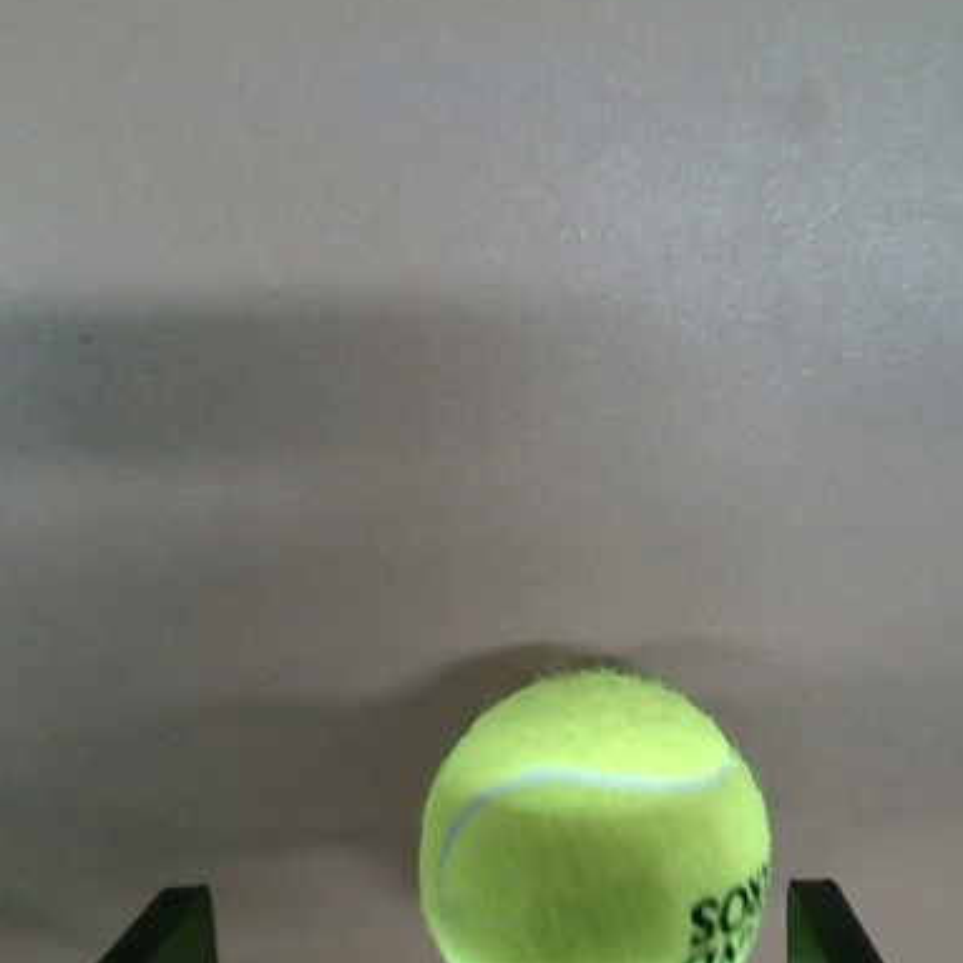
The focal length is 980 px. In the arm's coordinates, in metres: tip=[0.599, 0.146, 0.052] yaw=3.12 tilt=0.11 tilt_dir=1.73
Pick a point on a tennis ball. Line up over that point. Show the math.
Tennis ball: pixel (597, 853)
Spot straight below the gripper: (502, 903)
Offset right in the image ≈ 0.016 m
Offset up in the image ≈ 0.015 m
Image right, in the arm's axes = (cos(yaw), sin(yaw)) = (cos(3.12), sin(3.12)) = (-1.000, 0.022)
Image up, in the arm's axes = (-sin(yaw), cos(yaw)) = (-0.022, -1.000)
Move = offset right × image right + offset up × image up = 0.016 × (-1.000, 0.022) + 0.015 × (-0.022, -1.000) = (-0.016, -0.015) m
Goal = tip + move = (0.599, 0.146) + (-0.016, -0.015) = (0.583, 0.131) m
Distance to move = √((-0.016)² + (-0.015)²) = 0.022 m
Lined up before moving (within 0.02 m)? 0.022 ≥ 0.02, so no
